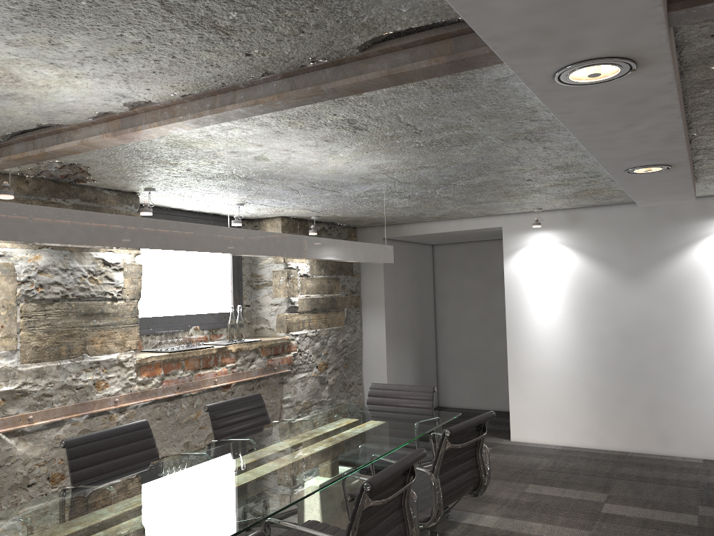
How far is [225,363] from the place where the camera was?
4761 mm

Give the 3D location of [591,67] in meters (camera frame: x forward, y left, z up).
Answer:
(1.62, -0.62, 0.53)

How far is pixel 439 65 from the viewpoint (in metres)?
1.69

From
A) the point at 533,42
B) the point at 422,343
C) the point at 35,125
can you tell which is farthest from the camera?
the point at 422,343

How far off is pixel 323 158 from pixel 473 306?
464cm

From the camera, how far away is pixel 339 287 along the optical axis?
6.29 metres

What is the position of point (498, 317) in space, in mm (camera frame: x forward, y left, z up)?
(7314, -1678, -581)

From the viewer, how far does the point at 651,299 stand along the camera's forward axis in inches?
208

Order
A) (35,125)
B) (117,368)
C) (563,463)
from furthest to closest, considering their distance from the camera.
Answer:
1. (563,463)
2. (117,368)
3. (35,125)

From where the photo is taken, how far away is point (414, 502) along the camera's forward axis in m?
2.46

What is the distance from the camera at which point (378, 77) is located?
1771mm

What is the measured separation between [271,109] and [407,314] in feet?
16.9

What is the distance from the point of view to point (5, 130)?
252 centimetres

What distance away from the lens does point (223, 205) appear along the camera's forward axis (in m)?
4.77

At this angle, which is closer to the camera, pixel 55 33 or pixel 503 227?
pixel 55 33

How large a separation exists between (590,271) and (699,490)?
1.97 m

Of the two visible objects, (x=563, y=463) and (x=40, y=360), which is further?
(x=563, y=463)

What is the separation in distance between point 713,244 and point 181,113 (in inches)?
179

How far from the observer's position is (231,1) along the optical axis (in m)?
1.48

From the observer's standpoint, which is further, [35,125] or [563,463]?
[563,463]

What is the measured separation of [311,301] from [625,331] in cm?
281

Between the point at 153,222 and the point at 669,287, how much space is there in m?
4.50

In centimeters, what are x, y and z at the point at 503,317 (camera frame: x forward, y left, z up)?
(728, -173, -59)
